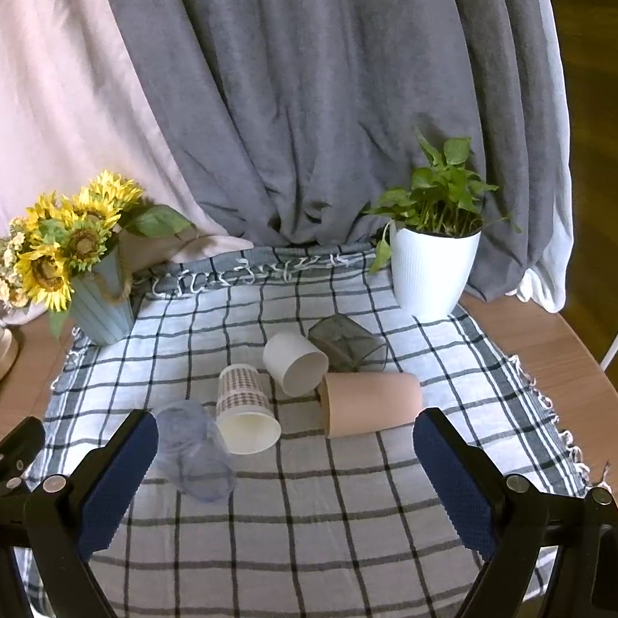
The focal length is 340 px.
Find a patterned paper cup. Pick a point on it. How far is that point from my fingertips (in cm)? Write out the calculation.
Where the fingertips would meet: at (287, 412), depth: about 12.9 cm
Patterned paper cup: at (245, 410), depth: about 33.7 cm
Ahead = object depth - fingertip depth = 33.7 - 12.9 = 20.8 cm
Right of the fingertips: about -4.1 cm
Down from the fingertips: about 5.7 cm
Total distance = sqrt(ahead^2 + right^2 + down^2) = sqrt(20.8^2 + (-4.1)^2 + 5.7^2) = 22.0 cm
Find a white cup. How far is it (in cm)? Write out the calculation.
Position in the image: (296, 365)
Edge pixels: (276, 382), (310, 342)
Size in pixels = sqrt((310 - 276)^2 + (382 - 342)^2) = 52 px
True size: about 6.4 cm
Distance from the camera = focal length * true size / size in pixels = 340 * 6.4 / 52 = 41.8 cm
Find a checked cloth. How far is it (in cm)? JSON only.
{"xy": [280, 518], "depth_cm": 30.7}
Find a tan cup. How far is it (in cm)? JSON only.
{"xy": [371, 404], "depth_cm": 34.0}
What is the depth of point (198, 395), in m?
0.45
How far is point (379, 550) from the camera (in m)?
0.27
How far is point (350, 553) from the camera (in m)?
0.27
